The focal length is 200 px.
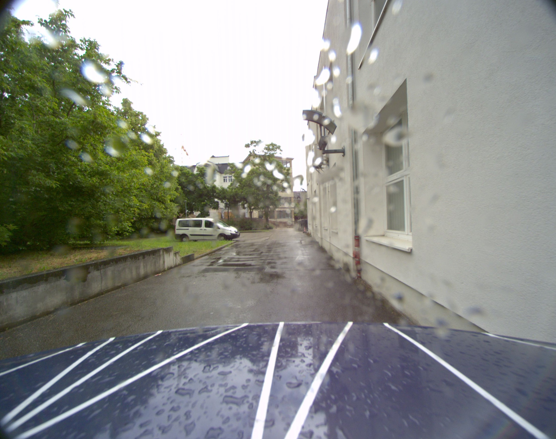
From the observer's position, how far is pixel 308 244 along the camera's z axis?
41.0 ft

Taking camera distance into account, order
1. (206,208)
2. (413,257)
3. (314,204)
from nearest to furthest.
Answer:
(413,257)
(314,204)
(206,208)

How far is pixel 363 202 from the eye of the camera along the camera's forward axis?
4386 mm

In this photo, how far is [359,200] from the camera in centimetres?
470

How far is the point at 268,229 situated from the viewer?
29603 millimetres

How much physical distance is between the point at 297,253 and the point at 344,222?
4652 mm

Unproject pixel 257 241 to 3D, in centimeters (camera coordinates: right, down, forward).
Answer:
(-157, 172, 1581)

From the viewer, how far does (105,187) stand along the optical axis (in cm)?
635

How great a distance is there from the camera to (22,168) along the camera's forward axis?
5.03 meters

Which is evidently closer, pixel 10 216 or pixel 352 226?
pixel 352 226

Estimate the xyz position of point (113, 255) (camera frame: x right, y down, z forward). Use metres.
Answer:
(-5.27, 1.14, 6.65)

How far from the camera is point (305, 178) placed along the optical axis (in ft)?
67.9

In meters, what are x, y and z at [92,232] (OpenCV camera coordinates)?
(-7.11, 0.49, 7.97)

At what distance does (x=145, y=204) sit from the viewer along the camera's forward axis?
8.50 meters

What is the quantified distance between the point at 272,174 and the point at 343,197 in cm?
2808

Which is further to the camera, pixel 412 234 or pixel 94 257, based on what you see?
pixel 94 257

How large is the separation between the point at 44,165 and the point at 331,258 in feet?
28.2

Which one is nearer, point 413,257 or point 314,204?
point 413,257

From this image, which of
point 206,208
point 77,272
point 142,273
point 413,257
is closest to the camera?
point 413,257

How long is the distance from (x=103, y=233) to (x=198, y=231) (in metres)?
7.56

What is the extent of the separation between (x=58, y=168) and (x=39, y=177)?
2.33 ft

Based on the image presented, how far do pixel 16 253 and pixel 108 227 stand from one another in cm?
295

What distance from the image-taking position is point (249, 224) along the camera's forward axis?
105ft
